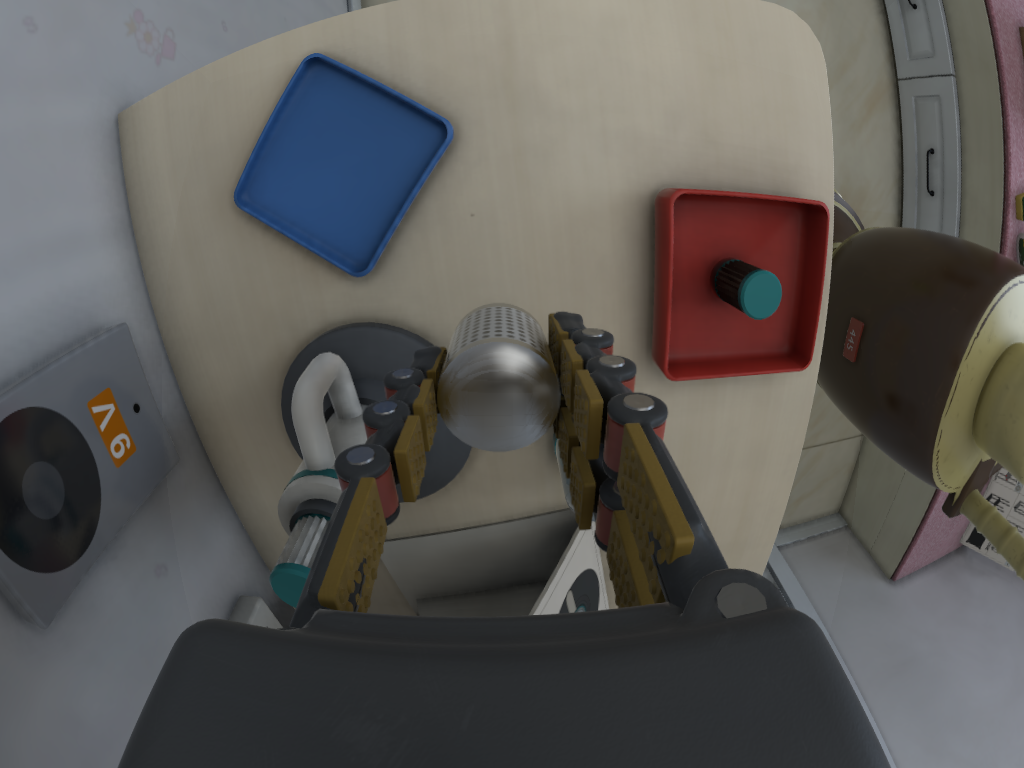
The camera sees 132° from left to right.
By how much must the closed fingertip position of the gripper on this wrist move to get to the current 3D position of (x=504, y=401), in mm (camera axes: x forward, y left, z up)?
(-15, -3, -5)

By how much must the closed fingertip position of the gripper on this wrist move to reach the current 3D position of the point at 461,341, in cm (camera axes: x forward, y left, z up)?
(-0.8, 1.3, 1.6)

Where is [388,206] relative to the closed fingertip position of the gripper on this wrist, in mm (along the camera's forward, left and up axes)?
(78, 69, 107)

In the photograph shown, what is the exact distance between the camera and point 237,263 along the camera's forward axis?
259 mm

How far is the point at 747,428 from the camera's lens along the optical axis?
1.067ft

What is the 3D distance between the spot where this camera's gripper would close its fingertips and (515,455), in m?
0.168

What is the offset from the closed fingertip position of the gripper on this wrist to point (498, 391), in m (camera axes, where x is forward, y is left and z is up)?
(-0.017, -0.001, -0.002)

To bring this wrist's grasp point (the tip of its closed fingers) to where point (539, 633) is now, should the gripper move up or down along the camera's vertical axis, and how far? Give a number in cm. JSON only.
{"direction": "down", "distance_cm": 3.2}

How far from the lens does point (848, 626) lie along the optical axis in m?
1.003

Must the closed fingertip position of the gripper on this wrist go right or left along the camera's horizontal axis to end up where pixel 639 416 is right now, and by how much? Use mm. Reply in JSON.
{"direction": "right", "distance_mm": 34}

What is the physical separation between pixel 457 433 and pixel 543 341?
4.9 centimetres

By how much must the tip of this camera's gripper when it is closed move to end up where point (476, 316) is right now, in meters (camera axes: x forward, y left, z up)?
(0.011, 0.009, 0.028)

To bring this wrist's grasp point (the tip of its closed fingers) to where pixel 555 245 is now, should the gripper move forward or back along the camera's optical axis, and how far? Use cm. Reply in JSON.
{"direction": "forward", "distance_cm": 9.5}

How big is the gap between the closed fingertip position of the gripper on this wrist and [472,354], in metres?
0.025

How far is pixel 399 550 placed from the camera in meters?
0.365

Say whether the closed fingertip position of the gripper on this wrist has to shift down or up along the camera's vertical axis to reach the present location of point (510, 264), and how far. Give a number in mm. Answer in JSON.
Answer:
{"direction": "up", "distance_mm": 74}

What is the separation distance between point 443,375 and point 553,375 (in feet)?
0.124

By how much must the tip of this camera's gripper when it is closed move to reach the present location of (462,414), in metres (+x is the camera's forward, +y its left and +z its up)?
(-0.014, 0.012, -0.010)

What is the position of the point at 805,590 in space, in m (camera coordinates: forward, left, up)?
(1.187, -1.010, -0.710)

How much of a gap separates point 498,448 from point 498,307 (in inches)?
2.38
